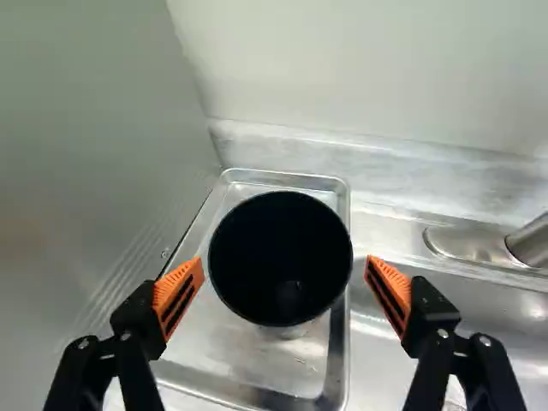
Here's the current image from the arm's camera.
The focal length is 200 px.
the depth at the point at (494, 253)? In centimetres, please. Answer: Around 28.9 cm.
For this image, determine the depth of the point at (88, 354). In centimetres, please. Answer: Around 9.5 cm.
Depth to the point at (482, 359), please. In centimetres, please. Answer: Around 9.1 cm.
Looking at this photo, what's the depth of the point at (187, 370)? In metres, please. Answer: Around 0.219 m.
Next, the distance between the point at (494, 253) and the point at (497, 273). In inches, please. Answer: Around 1.1 in.
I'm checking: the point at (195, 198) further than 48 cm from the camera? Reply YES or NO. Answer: NO.
